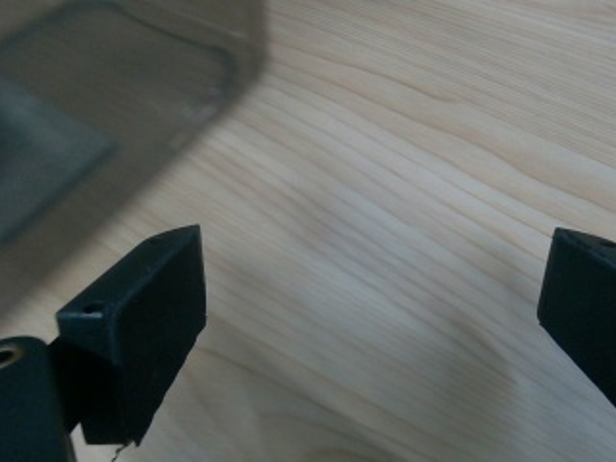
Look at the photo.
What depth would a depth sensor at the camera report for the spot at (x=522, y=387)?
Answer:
Around 4.1 inches.
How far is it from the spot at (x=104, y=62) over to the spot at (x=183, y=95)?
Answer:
Around 1.8 inches.
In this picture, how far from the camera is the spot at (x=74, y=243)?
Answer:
Around 5.4 inches.
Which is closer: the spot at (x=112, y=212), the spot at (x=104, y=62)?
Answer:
The spot at (x=112, y=212).
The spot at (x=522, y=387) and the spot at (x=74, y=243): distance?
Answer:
Around 5.5 inches.
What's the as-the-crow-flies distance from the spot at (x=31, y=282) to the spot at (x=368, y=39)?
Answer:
Around 6.2 inches.
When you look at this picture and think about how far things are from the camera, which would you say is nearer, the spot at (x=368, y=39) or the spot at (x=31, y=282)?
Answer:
The spot at (x=31, y=282).
